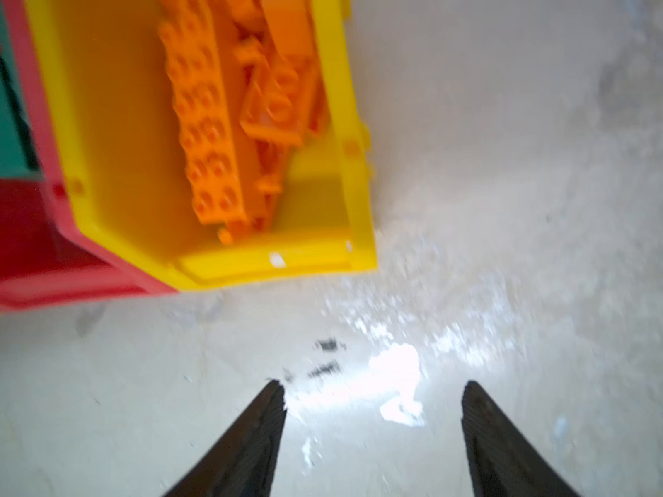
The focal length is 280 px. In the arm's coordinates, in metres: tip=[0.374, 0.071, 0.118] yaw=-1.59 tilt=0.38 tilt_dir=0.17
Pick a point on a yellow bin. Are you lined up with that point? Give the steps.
Yellow bin: at (100, 52)
Going straight down, the gripper lands at: (381, 308)
Error right in the image ≈ -0.119 m
Error up in the image ≈ 0.126 m
Image right, in the arm's axes = (cos(yaw), sin(yaw)) = (cos(-1.59), sin(-1.59)) = (-0.019, -1.000)
Image up, in the arm's axes = (-sin(yaw), cos(yaw)) = (1.000, -0.019)
Move = error right × image right + error up × image up = -0.119 × (-0.019, -1.000) + 0.126 × (1.000, -0.019) = (0.128, 0.117) m
New position = tip + move = (0.374, 0.071) + (0.128, 0.117) = (0.502, 0.188) m
Length of the move = √(0.128² + 0.117²) = 0.173 m
Lined up (within 0.02 m)? 0.173 ≥ 0.02, so no
